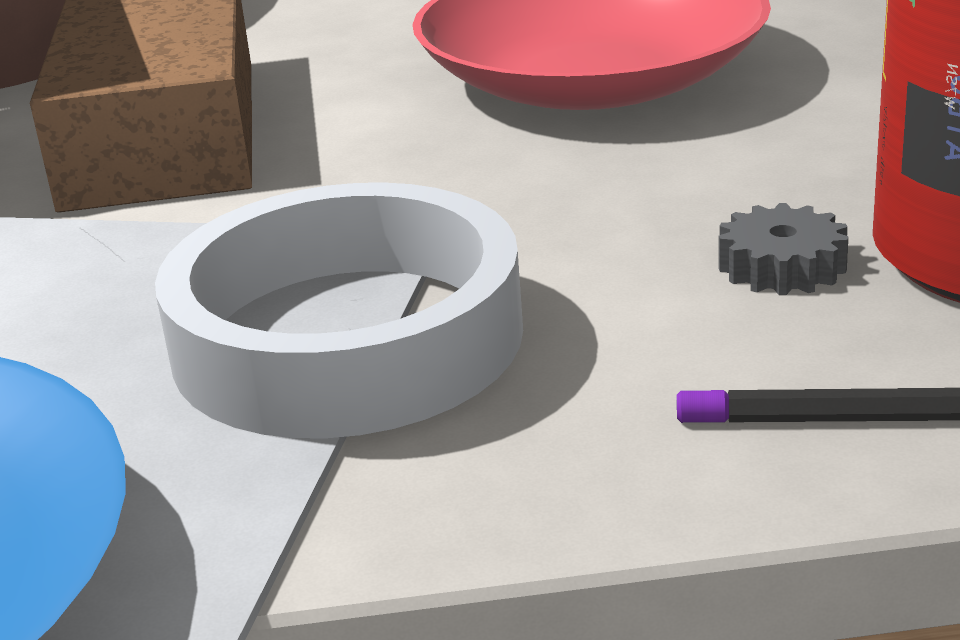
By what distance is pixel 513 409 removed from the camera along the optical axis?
1.221ft

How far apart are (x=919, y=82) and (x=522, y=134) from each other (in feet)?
0.566

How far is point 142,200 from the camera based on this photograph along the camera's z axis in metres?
0.495

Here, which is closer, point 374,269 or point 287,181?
point 374,269

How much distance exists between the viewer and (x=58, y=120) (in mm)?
478

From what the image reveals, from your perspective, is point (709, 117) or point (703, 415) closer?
point (703, 415)

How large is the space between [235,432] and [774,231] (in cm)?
16.2

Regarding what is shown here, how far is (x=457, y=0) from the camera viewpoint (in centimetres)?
58.2

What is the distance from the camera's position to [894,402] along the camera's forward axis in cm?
35.2

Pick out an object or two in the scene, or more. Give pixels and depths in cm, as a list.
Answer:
- gear [783, 248]: 41.2 cm
- box [145, 102]: 47.9 cm

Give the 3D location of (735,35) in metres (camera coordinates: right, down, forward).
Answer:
(0.093, -0.103, 0.550)

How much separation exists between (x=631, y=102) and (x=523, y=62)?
0.222 feet

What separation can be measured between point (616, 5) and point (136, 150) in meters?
0.210

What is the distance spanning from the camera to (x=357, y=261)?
434mm

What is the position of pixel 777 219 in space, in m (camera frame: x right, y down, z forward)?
(0.084, -0.028, 0.428)

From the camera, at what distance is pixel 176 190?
49.5 cm

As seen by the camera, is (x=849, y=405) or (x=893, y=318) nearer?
(x=849, y=405)

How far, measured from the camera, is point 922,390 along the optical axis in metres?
0.353
